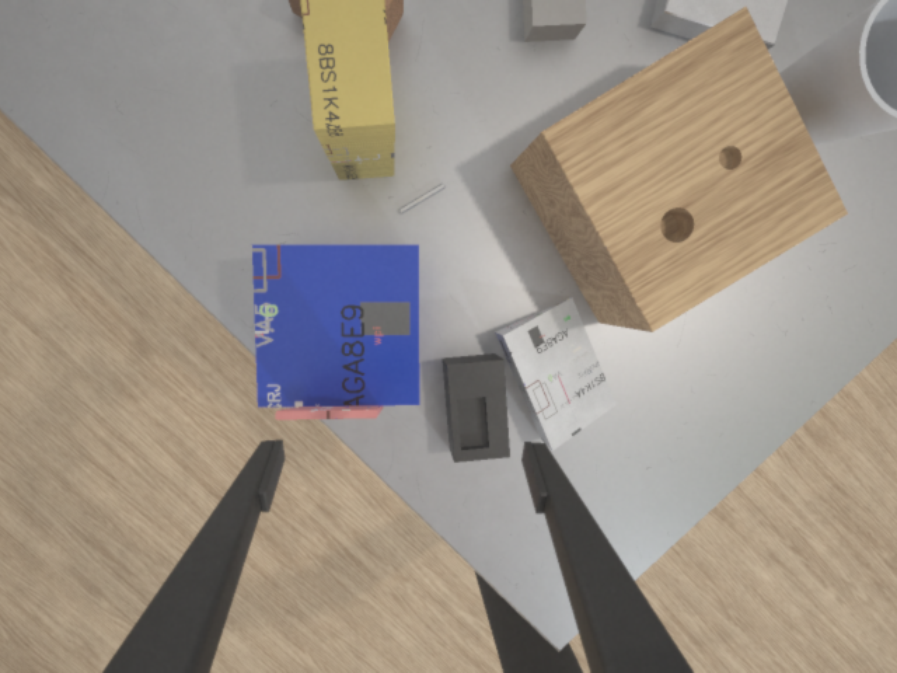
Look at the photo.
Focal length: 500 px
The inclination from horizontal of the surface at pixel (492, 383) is 0°.
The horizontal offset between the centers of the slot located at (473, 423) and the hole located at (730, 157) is 20.9 centimetres.
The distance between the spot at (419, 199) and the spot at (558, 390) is 16.1 centimetres.
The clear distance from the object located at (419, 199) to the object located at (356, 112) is 2.0 centimetres.
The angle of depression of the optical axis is 82°.
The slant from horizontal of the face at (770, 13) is 0°.
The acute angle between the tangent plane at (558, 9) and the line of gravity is 90°.
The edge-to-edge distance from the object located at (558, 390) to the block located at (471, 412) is 0.6 centimetres.
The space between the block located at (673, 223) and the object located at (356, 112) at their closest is 8.0 centimetres.
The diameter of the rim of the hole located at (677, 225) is 1.9 centimetres.
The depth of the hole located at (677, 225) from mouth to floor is 1.6 centimetres.
